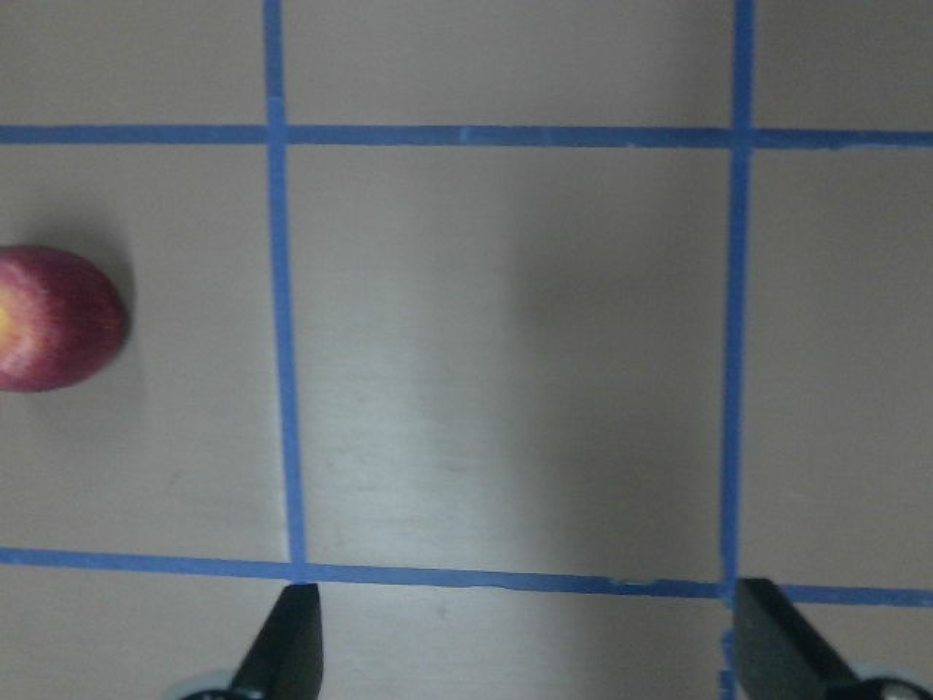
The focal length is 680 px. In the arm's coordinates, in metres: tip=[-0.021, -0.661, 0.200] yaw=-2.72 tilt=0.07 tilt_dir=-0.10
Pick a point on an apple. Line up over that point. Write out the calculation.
Apple: pixel (63, 312)
Spot straight below the gripper: (519, 427)
Error right in the picture ≈ -0.221 m
Error up in the picture ≈ 0.069 m
Picture right, in the arm's axes = (cos(yaw), sin(yaw)) = (cos(-2.72), sin(-2.72)) = (-0.912, -0.409)
Picture up, in the arm's axes = (-sin(yaw), cos(yaw)) = (0.409, -0.912)
Move = error right × picture right + error up × picture up = -0.221 × (-0.912, -0.409) + 0.069 × (0.409, -0.912) = (0.230, 0.027) m
Target = tip + move = (-0.021, -0.661) + (0.230, 0.027) = (0.209, -0.634) m
Distance to move = √(0.230² + 0.027²) = 0.232 m
Lined up before moving (within 0.02 m)? 0.232 ≥ 0.02, so no
